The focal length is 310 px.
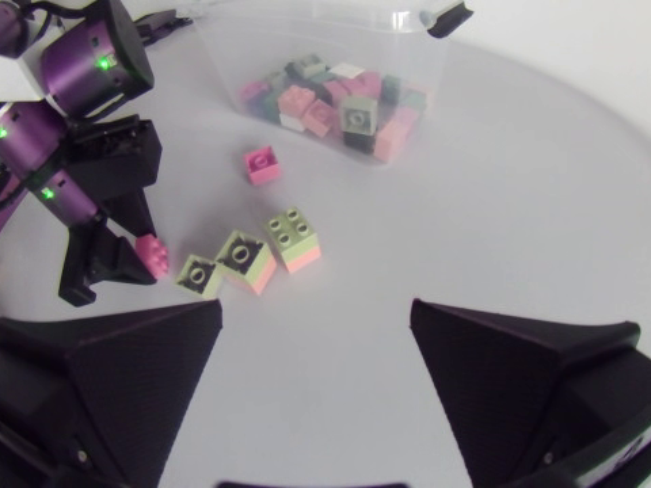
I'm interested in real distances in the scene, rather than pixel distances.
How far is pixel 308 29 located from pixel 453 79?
30.3 centimetres

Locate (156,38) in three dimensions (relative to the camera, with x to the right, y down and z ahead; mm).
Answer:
(-503, -605, 664)

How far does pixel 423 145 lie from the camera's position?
0.324 metres

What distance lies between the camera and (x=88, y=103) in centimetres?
13.1

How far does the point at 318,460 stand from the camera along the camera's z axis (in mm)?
184

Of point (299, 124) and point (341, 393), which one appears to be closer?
point (341, 393)

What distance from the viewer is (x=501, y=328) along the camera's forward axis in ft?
0.184

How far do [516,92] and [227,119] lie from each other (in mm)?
441

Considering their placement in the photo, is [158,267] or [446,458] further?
[158,267]

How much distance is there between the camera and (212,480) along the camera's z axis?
176mm

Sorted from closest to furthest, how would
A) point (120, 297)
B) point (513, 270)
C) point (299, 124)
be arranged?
1. point (513, 270)
2. point (120, 297)
3. point (299, 124)

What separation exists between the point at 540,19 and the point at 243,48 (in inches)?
20.20

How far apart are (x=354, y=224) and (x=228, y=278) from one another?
0.122 m

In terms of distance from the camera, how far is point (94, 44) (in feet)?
0.355

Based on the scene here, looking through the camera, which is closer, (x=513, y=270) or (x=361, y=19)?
(x=361, y=19)

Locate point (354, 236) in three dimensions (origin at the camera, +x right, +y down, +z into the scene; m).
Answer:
(0.026, -0.007, 0.274)

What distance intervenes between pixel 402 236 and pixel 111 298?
0.973 ft

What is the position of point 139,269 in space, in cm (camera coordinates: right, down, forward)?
(-15.6, 2.3, 22.6)

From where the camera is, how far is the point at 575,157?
0.987ft

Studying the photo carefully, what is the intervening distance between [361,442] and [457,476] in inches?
3.20

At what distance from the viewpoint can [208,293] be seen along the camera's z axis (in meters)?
0.241

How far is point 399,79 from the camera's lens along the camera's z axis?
205 mm

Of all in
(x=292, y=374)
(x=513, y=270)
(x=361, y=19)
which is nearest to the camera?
(x=361, y=19)
